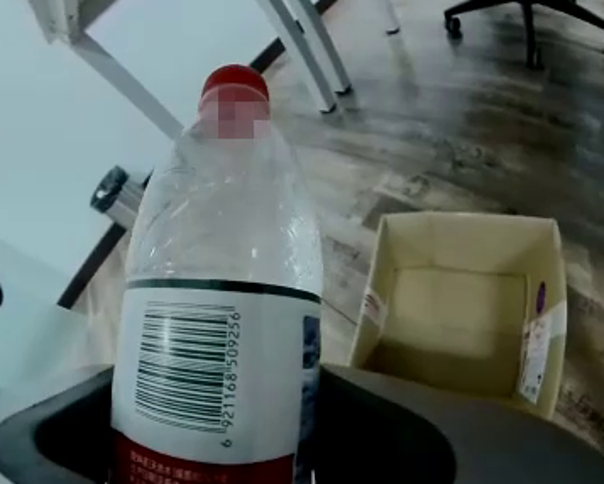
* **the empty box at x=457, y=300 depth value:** 47.4 cm
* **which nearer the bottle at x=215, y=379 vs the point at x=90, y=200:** the bottle at x=215, y=379
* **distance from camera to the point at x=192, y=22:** 98.0 cm
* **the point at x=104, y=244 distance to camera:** 112.1 cm
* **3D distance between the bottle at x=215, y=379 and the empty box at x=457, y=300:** 53.1 cm
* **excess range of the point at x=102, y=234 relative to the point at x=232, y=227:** 103.9 cm
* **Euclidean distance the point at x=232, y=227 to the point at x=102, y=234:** 146.9 cm
